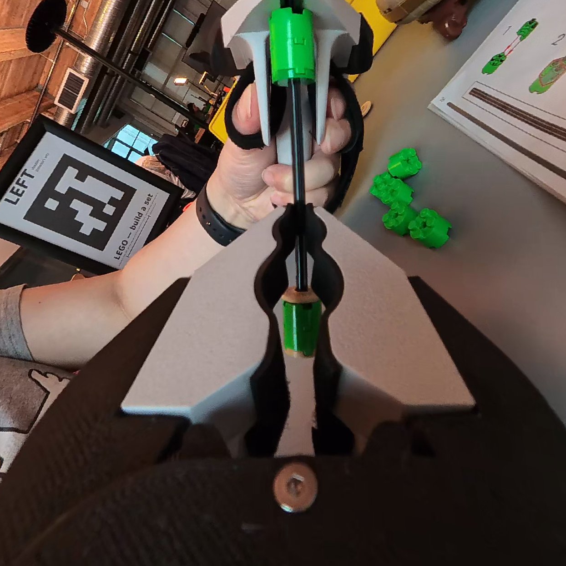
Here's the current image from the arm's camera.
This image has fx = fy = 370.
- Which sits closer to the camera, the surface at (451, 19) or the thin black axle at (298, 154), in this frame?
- The thin black axle at (298, 154).
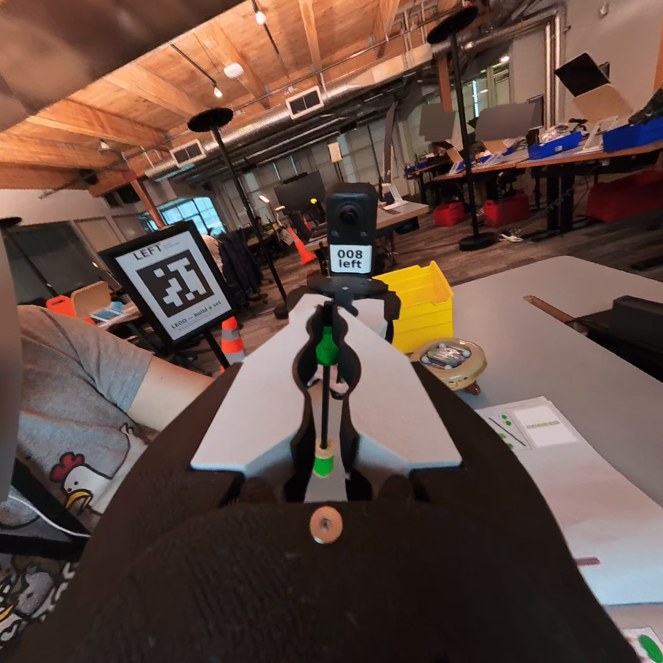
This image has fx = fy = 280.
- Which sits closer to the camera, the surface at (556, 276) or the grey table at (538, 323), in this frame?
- The grey table at (538, 323).
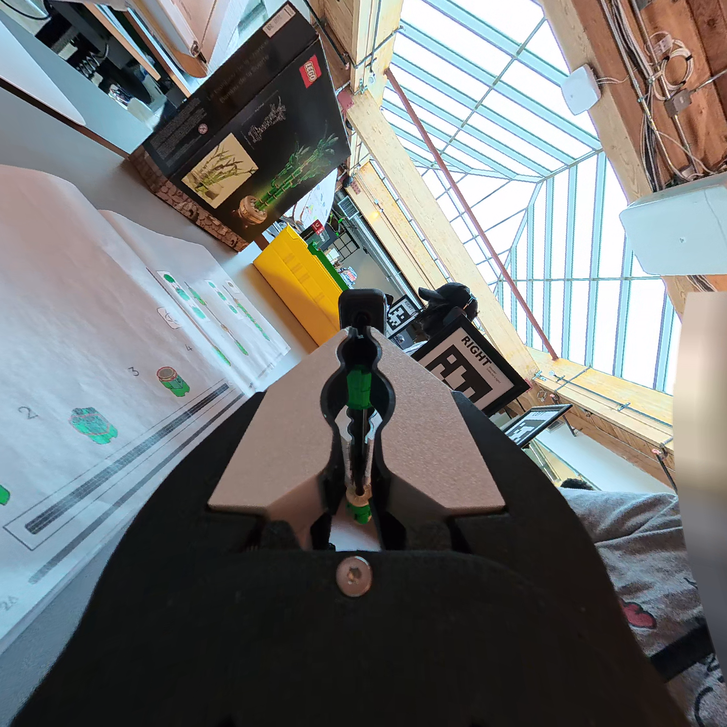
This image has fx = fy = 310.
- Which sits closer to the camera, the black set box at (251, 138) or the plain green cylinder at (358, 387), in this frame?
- The plain green cylinder.
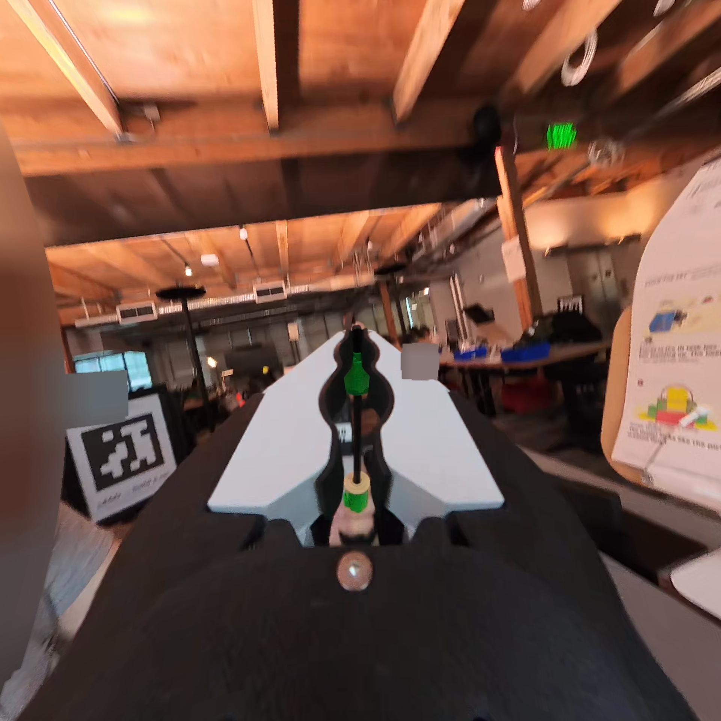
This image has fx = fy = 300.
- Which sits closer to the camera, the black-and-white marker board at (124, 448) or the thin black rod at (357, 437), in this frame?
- The thin black rod.
